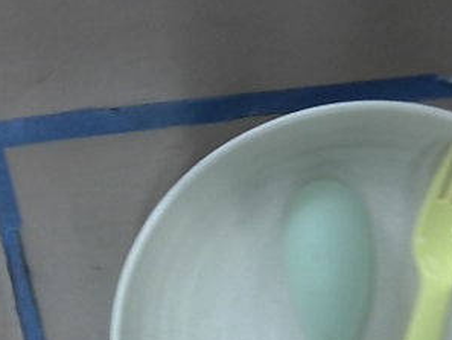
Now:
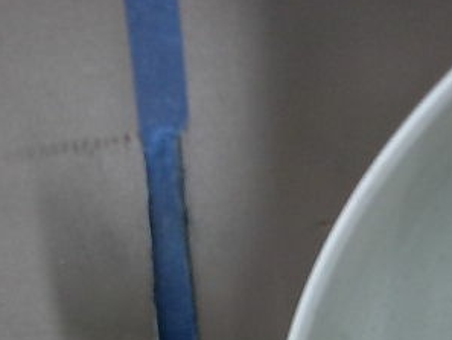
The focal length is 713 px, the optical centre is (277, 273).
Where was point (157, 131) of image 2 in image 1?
[7, 229]
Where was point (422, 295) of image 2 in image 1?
[148, 301]
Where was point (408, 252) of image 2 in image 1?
[137, 281]
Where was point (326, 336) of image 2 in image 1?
[102, 324]
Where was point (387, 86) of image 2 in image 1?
[117, 201]
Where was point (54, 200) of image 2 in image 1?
out of view
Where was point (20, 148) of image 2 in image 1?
out of view
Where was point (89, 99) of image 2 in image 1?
out of view
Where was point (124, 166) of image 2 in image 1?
out of view
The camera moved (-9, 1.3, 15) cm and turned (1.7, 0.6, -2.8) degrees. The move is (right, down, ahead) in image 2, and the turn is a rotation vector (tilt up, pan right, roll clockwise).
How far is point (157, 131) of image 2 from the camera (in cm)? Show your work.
In image 1: (7, 229)
Lens distortion: small
Corrected for the turn = (7, 229) rotated by (-1.7, -0.6, 2.8) degrees = (1, 237)
Disparity in x = 1 - 157 = -156 px
Pixels from centre = 1 - 277 = -276 px
Depth = (focal length * move right - pixels from centre * move ahead) / disparity = (713 * (-9) - (-276) * 15) / (-156) = (-6417 - (-4140)) / (-156) = -2277 / (-156) = 14.6 cm
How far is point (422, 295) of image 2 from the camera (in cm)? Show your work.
In image 1: (148, 301)
Lens distortion: small
Corrected for the turn = (148, 301) rotated by (-1.7, -0.6, 2.8) degrees = (138, 316)
Disparity in x = 138 - 422 = -284 px
Pixels from centre = 138 - 277 = -139 px
Depth = (focal length * move right - pixels from centre * move ahead) / disparity = (713 * (-9) - (-139) * 15) / (-284) = (-6417 - (-2085)) / (-284) = -4332 / (-284) = 15.3 cm
